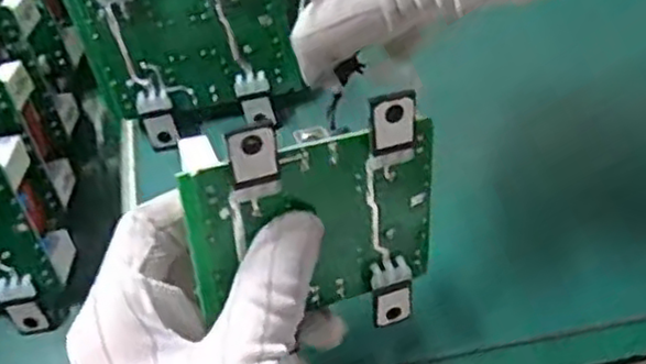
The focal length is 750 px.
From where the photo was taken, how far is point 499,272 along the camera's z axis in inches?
13.21

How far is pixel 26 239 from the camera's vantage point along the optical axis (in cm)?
33.2

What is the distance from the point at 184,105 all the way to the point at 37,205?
0.268ft

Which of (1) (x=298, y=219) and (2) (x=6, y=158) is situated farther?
(2) (x=6, y=158)

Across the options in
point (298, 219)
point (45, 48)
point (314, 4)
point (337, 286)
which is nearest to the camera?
point (314, 4)

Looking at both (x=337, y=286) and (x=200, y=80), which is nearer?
(x=337, y=286)

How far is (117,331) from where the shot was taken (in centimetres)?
24.3

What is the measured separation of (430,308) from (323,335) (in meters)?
0.07

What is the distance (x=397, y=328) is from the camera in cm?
32.6

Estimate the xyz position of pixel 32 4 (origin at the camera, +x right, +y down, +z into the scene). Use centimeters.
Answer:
(-13.5, -8.2, 36.9)

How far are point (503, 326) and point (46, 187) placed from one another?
21.9cm

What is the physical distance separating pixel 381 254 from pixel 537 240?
97mm

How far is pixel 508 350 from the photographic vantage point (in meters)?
0.33

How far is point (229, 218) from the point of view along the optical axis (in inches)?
9.79

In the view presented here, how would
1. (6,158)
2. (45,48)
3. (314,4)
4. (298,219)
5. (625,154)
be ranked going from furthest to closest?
(45,48)
(625,154)
(6,158)
(298,219)
(314,4)

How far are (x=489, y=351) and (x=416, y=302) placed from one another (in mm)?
39

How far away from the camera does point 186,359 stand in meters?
0.24

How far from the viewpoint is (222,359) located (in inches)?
9.32

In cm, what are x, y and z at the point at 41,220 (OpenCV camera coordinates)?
(-13.0, 1.8, 36.1)

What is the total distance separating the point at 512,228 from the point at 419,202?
8.1cm

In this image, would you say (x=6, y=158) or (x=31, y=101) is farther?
(x=31, y=101)

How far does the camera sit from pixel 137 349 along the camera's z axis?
0.793 feet

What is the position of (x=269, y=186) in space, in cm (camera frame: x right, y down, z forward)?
(-1.7, 0.2, 24.3)
